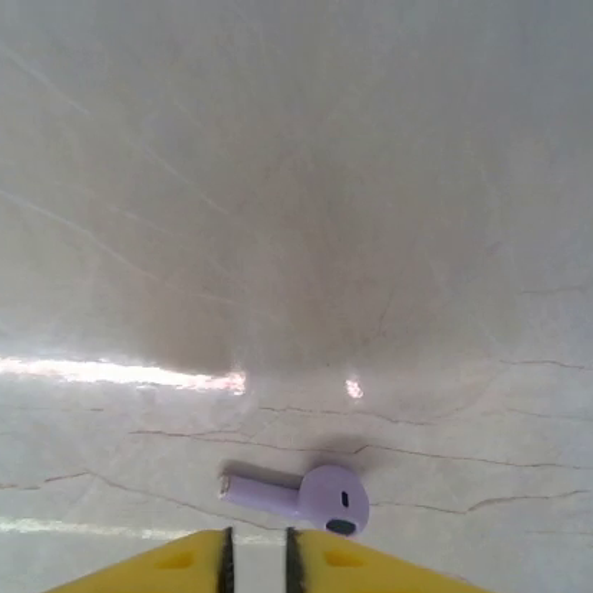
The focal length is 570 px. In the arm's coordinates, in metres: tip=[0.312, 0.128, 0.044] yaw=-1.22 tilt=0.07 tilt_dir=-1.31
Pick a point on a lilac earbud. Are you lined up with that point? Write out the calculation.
Lilac earbud: at (332, 498)
Spot straight below the gripper: (247, 440)
Error right in the image ≈ 0.016 m
Error up in the image ≈ -0.008 m
Image right, in the arm's axes = (cos(yaw), sin(yaw)) = (cos(-1.22), sin(-1.22)) = (0.344, -0.939)
Image up, in the arm's axes = (-sin(yaw), cos(yaw)) = (0.939, 0.344)
Move = error right * image right + error up * image up = 0.016 * (0.344, -0.939) + (-0.008) * (0.939, 0.344) = (-0.002, -0.018) m
Target = tip + move = (0.312, 0.128) + (-0.002, -0.018) = (0.310, 0.110) m
Length of the move = sqrt((-0.002)^2 + (-0.018)^2) = 0.018 m
Lined up (within 0.02 m)? 0.018 < 0.02, so yes
